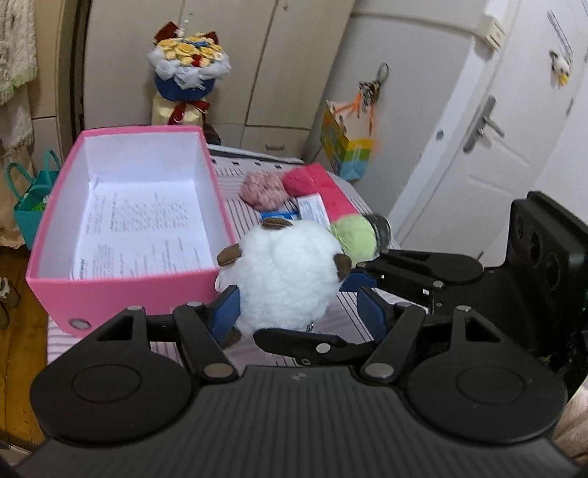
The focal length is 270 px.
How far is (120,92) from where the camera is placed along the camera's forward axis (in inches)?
30.96

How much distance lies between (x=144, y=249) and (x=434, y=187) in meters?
0.90

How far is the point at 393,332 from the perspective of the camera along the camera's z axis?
81 millimetres

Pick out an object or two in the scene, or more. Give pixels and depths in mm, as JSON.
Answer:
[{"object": "pink knit", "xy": [263, 189], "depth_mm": 468}, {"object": "open pink box", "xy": [121, 291], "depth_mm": 191}, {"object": "round white plush owl", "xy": [285, 279], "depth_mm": 144}]

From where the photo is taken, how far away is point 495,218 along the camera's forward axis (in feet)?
3.83

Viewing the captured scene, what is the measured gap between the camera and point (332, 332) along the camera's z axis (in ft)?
1.10

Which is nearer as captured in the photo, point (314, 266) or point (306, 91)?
point (314, 266)

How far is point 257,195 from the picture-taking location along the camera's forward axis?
1.510 feet

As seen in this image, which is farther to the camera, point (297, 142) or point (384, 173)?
point (297, 142)

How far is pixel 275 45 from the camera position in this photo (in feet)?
3.09

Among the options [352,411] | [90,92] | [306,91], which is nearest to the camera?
[352,411]

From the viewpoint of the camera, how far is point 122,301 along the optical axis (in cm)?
20.1

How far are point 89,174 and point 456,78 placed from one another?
0.91m

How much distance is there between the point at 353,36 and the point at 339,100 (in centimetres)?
32.9

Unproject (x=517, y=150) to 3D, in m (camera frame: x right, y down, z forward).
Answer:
(0.954, -0.332, 0.863)

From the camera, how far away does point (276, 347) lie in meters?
0.14

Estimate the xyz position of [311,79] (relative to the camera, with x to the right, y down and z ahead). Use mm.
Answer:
(66, -673, 1125)

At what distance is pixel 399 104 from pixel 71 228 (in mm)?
950
